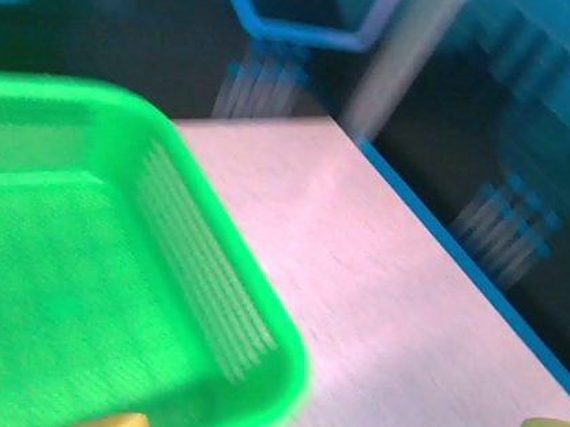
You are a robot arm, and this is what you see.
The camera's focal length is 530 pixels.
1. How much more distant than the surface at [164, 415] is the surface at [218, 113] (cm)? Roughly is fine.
about 33 cm
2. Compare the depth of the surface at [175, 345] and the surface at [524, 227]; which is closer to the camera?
the surface at [175, 345]
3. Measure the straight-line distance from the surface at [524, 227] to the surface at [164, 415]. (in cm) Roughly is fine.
about 56 cm
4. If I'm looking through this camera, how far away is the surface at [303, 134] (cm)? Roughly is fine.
about 84 cm
